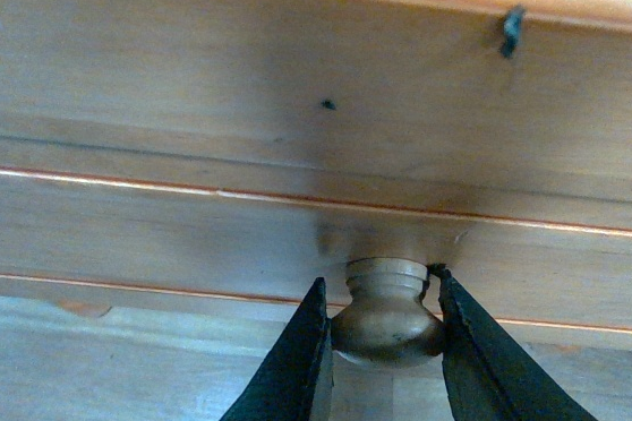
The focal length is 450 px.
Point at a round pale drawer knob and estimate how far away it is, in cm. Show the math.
Location: (389, 317)
Edge pixels: (389, 257), (389, 367)
Apparent size = 367 - 257 = 110 px
Actual size ≈ 2.1 cm
Distance = focal length × actual size / apparent size = 450 × 2.1 / 110 = 8.6 cm
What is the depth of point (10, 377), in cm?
36.4
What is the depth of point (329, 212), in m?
0.076
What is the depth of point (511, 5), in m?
0.043
